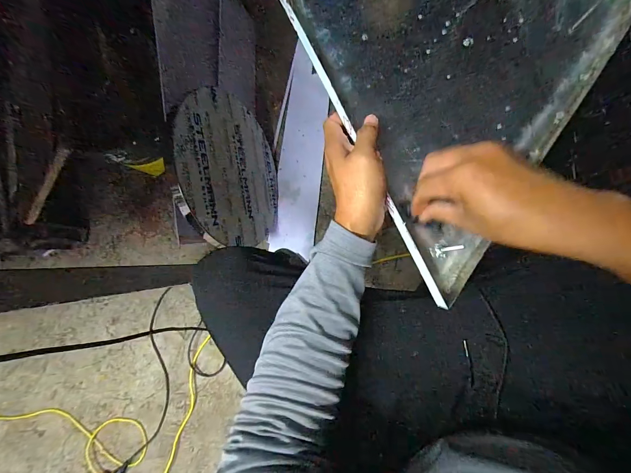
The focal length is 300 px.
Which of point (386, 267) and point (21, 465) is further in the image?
point (21, 465)

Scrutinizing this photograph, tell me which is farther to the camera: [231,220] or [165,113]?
[231,220]

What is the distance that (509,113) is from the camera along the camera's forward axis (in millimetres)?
334

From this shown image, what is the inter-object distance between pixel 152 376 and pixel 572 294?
107.3 centimetres

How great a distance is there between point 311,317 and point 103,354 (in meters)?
0.939

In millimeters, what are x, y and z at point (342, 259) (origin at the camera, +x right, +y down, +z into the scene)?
(27, 23, 302)

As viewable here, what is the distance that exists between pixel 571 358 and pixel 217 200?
25.93 inches

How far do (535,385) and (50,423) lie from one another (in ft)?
4.243

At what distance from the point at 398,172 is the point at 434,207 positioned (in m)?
0.065

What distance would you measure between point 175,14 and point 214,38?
0.124m

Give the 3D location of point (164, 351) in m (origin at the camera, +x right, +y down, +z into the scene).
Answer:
(-0.474, 0.362, 0.937)

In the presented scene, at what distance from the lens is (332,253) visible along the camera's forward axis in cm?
30.5

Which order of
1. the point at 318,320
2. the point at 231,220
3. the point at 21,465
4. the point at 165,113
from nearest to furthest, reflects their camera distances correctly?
the point at 318,320 → the point at 165,113 → the point at 231,220 → the point at 21,465

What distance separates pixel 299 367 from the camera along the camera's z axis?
29.3 centimetres

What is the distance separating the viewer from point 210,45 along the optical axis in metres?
0.778

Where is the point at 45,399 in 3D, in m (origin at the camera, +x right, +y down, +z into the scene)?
(-0.879, 0.530, 0.971)

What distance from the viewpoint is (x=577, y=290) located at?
12.92 inches

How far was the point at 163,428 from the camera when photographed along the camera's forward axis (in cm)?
93.4

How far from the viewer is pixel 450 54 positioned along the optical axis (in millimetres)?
348

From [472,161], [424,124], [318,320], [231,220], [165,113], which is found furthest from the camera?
[231,220]

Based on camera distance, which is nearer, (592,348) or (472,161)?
(472,161)

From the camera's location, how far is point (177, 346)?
94.2 centimetres

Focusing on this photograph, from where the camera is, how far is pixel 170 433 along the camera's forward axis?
925 mm
